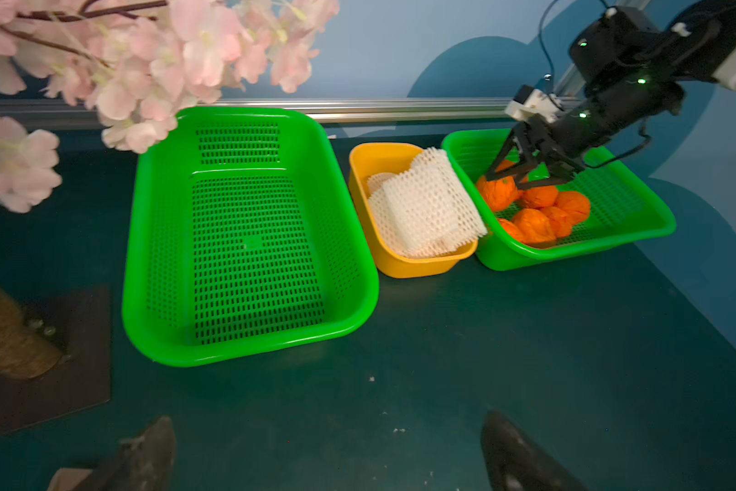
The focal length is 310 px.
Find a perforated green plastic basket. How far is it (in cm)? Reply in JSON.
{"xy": [253, 270], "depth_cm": 43.0}
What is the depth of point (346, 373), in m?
0.381
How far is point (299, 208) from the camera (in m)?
0.505
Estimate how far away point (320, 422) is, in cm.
34.7
